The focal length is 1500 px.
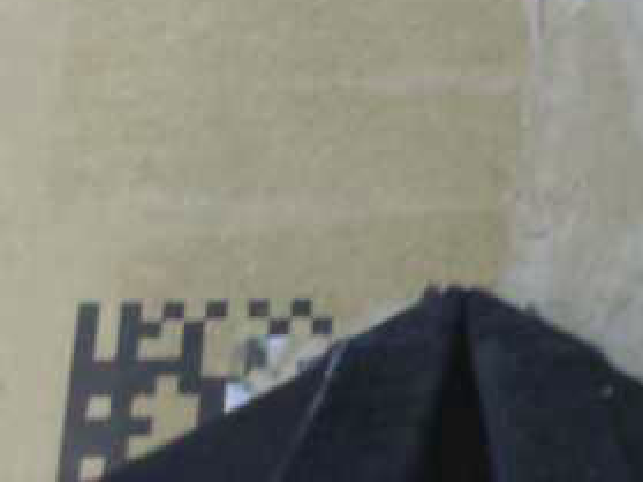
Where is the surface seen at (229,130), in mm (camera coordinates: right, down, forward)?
(-11, -13, 184)

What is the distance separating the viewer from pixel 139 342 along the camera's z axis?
0.169m

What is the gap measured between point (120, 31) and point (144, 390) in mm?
51

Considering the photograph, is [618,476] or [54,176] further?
[54,176]

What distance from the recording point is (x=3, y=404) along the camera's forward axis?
6.57 inches

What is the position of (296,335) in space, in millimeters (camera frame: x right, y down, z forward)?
(-3, 11, 168)

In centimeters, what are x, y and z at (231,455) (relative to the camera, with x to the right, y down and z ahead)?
(-0.7, 1.6, 11.2)

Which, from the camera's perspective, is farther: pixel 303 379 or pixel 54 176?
pixel 54 176

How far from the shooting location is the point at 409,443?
4.39 inches

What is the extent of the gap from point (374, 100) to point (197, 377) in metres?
0.042

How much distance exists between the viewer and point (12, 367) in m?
0.169

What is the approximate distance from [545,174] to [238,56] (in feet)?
0.137

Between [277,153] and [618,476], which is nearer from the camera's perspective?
[618,476]

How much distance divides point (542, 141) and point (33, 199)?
0.199 feet

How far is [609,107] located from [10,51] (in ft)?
0.247

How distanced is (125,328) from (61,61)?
40 mm

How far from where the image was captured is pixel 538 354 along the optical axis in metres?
0.135

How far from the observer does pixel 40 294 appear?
0.571 ft

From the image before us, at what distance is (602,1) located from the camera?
0.190 m

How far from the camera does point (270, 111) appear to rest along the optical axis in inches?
7.26

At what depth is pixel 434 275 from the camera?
6.72 inches
